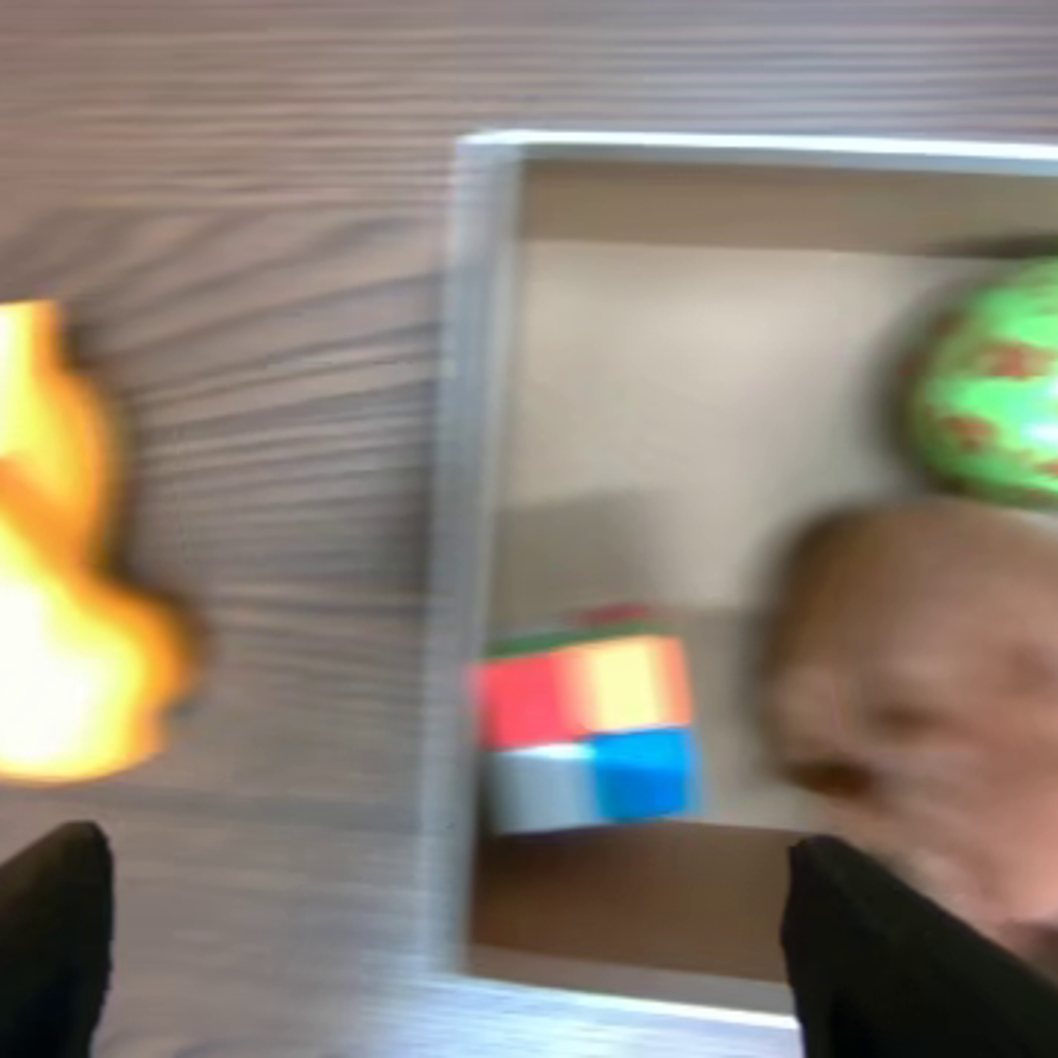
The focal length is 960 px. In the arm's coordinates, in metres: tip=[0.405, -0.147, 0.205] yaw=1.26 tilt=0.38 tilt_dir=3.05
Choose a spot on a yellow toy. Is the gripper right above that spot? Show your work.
Yellow toy: pixel (19, 545)
Spot straight below the gripper: (515, 584)
Gap right in the image ≈ -0.131 m
Gap up in the image ≈ 0.017 m
Image right, in the arm's axes = (cos(yaw), sin(yaw)) = (cos(1.26), sin(1.26)) = (0.306, 0.952)
Image up, in the arm's axes = (-sin(yaw), cos(yaw)) = (-0.952, 0.306)
Move = gap right × image right + gap up × image up = -0.131 × (0.306, 0.952) + 0.017 × (-0.952, 0.306) = (-0.056, -0.120) m
Goal = tip + move = (0.405, -0.147) + (-0.056, -0.120) = (0.349, -0.267) m
Distance to move = √((-0.056)² + (-0.120)²) = 0.132 m
Lined up (within 0.02 m)? 0.132 ≥ 0.02, so no
